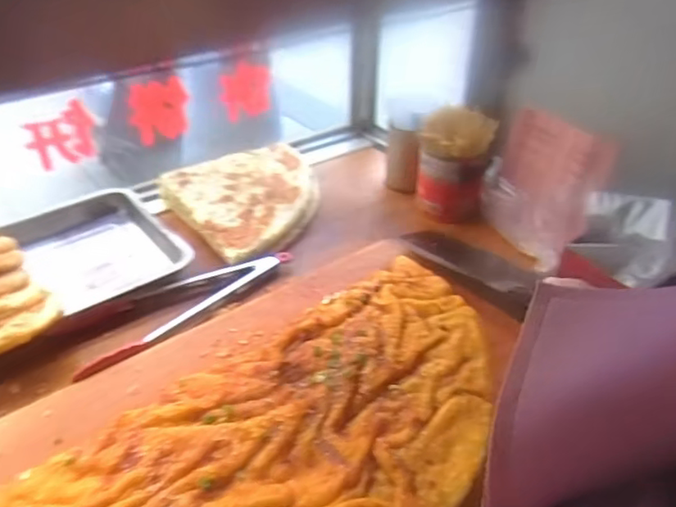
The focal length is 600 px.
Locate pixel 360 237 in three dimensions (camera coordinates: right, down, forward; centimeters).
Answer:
(3.4, -2.4, 92.7)

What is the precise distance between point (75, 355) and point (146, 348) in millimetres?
84

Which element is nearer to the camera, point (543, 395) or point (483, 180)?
point (543, 395)

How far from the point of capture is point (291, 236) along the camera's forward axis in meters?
0.89

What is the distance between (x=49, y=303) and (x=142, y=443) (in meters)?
0.26

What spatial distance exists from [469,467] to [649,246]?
412 millimetres

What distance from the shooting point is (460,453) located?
540 millimetres

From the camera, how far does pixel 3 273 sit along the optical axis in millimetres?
719

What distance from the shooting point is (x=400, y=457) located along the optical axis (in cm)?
52.3

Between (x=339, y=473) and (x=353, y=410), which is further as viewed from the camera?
(x=353, y=410)

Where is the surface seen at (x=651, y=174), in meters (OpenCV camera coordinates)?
(0.410, -0.104, 0.786)

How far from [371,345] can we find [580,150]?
45.1 cm

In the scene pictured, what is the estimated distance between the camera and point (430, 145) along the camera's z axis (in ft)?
3.00

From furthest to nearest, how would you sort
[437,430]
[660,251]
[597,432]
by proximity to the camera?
1. [660,251]
2. [437,430]
3. [597,432]

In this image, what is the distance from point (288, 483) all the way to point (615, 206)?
577 mm

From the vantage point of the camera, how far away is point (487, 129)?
91.8 cm

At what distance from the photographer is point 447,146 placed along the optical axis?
869mm

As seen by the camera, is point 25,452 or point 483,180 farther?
point 483,180

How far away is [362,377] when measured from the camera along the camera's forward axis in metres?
0.58

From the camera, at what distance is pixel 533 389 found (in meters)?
0.21

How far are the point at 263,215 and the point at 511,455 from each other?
714mm

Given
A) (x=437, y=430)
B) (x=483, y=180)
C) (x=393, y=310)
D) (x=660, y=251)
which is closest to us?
(x=437, y=430)

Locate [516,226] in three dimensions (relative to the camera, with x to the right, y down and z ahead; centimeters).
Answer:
(27.7, -4.2, 93.2)
